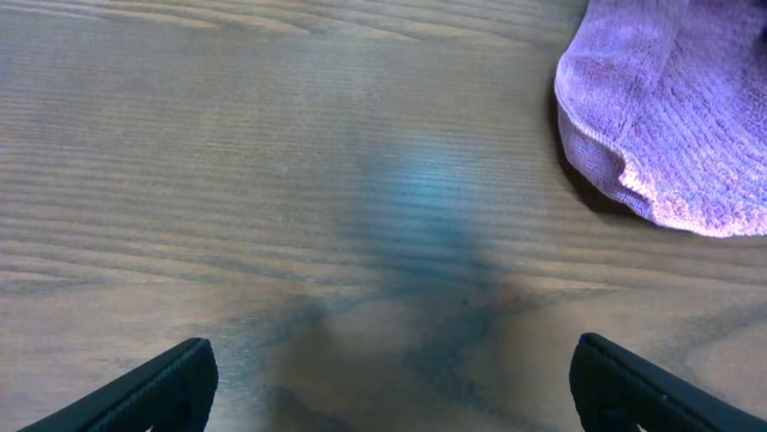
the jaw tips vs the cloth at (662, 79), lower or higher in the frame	Lower
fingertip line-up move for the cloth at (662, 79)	Right by 7.5 in, up by 1.6 in
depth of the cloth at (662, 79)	10.5 in
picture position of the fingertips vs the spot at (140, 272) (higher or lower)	Lower
